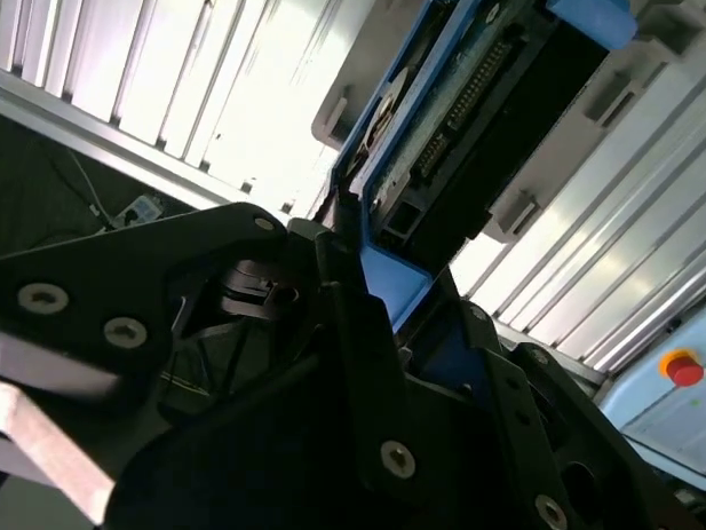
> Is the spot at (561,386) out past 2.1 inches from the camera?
yes
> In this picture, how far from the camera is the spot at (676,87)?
about 14 inches
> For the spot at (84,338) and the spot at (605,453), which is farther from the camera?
the spot at (605,453)
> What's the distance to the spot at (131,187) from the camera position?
about 50 inches
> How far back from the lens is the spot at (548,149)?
about 15 inches
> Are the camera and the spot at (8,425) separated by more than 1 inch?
yes
